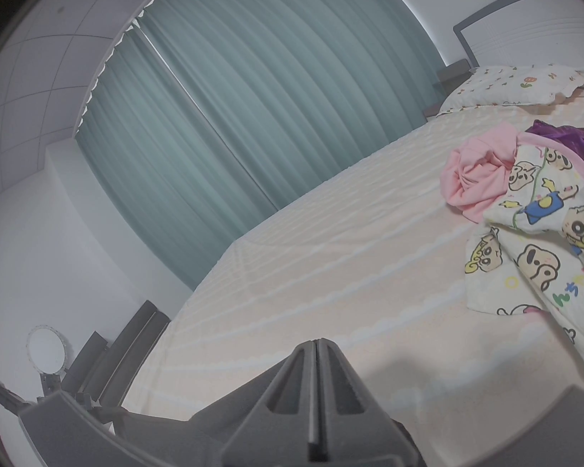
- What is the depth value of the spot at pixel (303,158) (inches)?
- Around 51.6 in.
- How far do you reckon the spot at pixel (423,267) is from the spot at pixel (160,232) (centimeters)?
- Around 237.5 cm.
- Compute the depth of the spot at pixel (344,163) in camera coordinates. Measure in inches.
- Around 50.1 in.
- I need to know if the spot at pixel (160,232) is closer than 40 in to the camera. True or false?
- False.
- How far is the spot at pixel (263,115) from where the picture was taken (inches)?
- Around 47.7 in.
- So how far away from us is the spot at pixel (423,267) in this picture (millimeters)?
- Around 185 mm.
